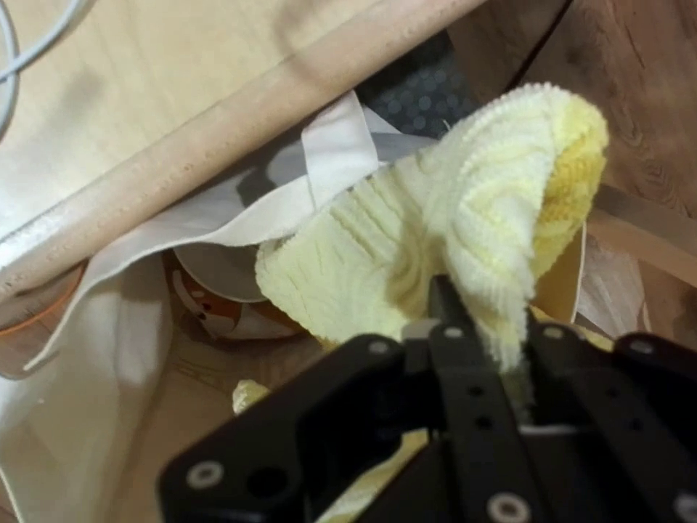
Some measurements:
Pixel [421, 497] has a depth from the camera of 80 millimeters.
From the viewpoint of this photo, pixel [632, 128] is 1091 millimeters away.
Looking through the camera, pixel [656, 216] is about 427 millimeters away.
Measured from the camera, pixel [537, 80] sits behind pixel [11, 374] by 807 millimeters.
